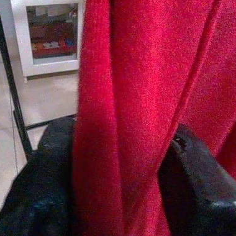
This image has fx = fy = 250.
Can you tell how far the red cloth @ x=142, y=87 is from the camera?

Roughly 2.6 in

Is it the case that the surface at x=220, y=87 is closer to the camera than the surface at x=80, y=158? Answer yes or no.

No

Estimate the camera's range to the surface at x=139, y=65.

Roughly 2.5 in

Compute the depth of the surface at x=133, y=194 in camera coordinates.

Roughly 3.0 in

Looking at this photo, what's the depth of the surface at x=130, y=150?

Roughly 2.7 in

